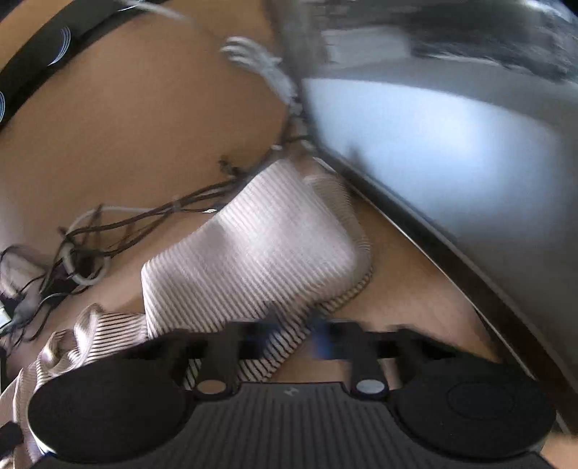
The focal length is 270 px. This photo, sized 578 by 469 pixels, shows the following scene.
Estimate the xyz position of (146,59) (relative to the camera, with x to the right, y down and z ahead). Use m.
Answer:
(-0.172, -0.222, 0.235)

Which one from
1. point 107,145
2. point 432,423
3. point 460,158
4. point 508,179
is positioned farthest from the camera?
point 107,145

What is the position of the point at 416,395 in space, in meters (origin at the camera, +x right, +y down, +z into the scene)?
(0.028, 0.034, 0.050)

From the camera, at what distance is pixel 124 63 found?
22.6cm

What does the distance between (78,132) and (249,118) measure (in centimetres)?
23.2

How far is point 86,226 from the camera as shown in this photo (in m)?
0.293

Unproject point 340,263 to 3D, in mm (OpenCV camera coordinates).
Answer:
(28, 11, 154)

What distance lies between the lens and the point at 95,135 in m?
0.260

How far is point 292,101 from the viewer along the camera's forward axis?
0.309m

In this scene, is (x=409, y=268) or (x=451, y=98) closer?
(x=451, y=98)

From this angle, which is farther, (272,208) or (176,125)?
(176,125)

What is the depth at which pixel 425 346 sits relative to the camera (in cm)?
7.5

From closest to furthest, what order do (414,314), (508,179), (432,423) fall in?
(432,423), (508,179), (414,314)

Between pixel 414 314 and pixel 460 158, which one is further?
pixel 414 314

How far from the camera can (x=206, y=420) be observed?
0.045m

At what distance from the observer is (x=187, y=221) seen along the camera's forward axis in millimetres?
324

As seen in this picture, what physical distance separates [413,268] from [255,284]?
10.9 centimetres

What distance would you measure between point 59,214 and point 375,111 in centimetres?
41.4

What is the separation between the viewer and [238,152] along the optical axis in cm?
34.6

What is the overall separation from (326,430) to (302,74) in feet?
0.944

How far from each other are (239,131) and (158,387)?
33.6 centimetres

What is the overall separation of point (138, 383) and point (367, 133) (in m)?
0.211

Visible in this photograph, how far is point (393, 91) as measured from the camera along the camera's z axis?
13.7cm
